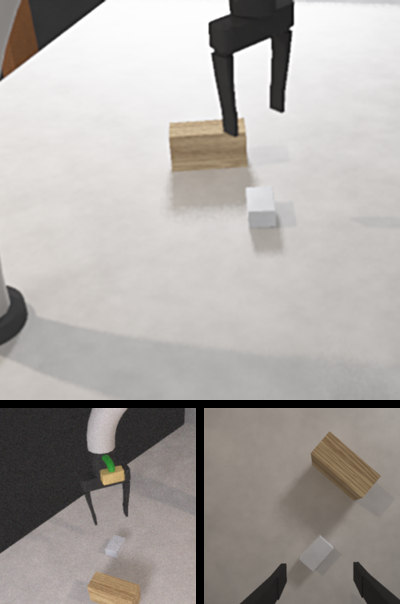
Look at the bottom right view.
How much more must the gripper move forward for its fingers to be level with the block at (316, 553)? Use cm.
10.3 cm
